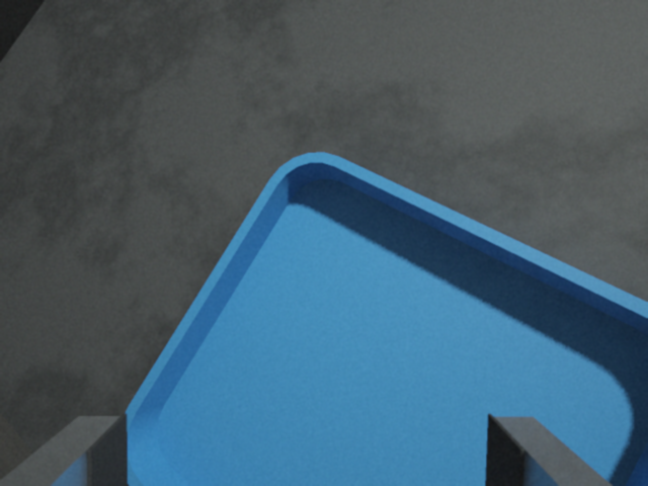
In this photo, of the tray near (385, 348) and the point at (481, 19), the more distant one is the point at (481, 19).
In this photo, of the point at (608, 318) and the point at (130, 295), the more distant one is the point at (130, 295).
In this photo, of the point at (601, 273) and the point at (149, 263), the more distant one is the point at (149, 263).
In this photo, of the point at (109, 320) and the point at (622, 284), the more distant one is the point at (109, 320).
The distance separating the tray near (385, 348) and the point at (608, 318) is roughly 13 cm.
